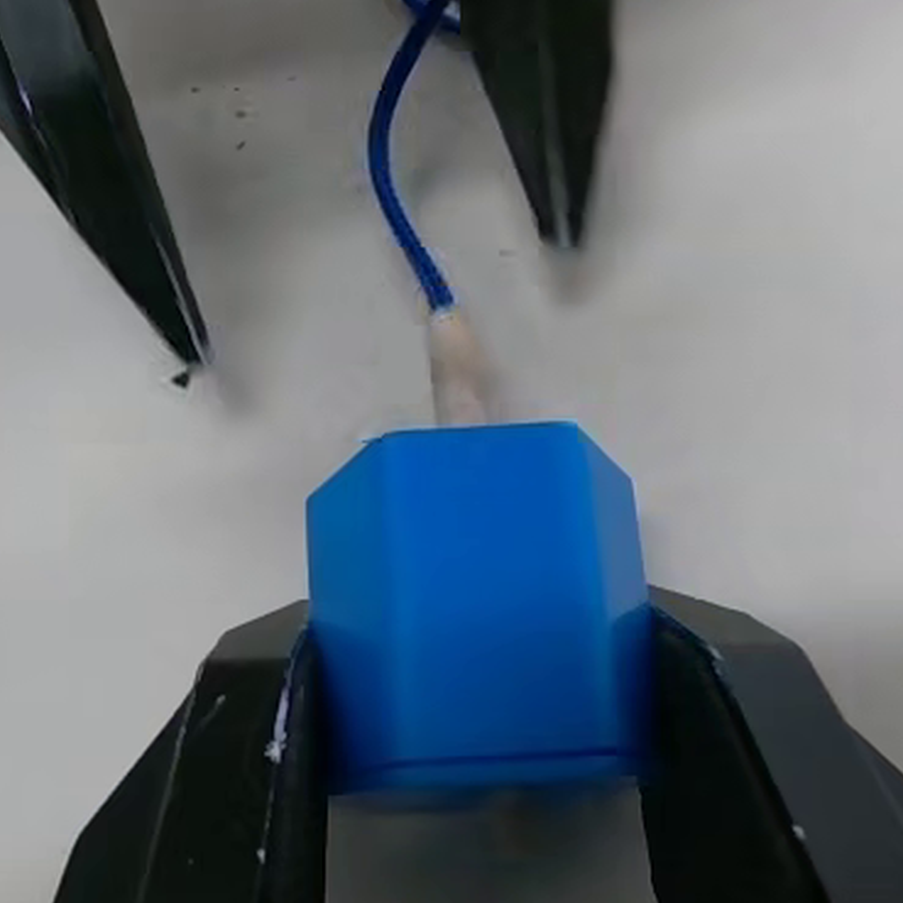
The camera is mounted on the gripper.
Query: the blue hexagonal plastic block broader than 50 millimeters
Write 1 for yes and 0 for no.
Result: 0
